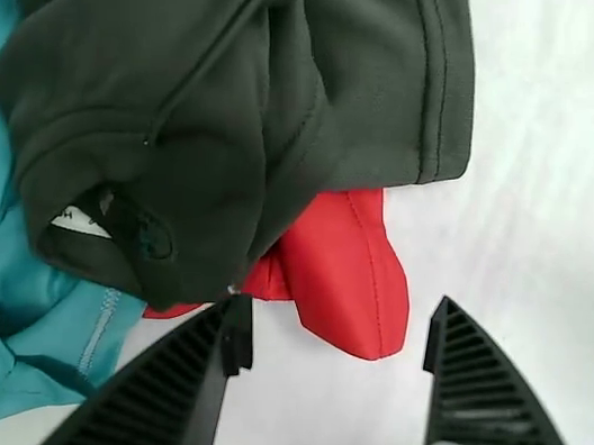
<question>I'd like the distance from the camera to pixel (126, 307).</question>
<answer>I'd estimate 8.1 inches.</answer>
<question>distance from camera to the red shirt at (344, 273)?</question>
<answer>7.5 inches from the camera.</answer>
<question>What's the z-distance of the black shirt at (255, 115) from the camera?</question>
<answer>Approximately 5.9 inches.</answer>
<question>How much farther from the viewer is pixel (245, 69) than pixel (487, 396)?</question>
<answer>by 2.1 inches</answer>
<question>How much distance separates the camera from pixel (498, 299)?</question>
<answer>Estimated at 8.1 inches.</answer>
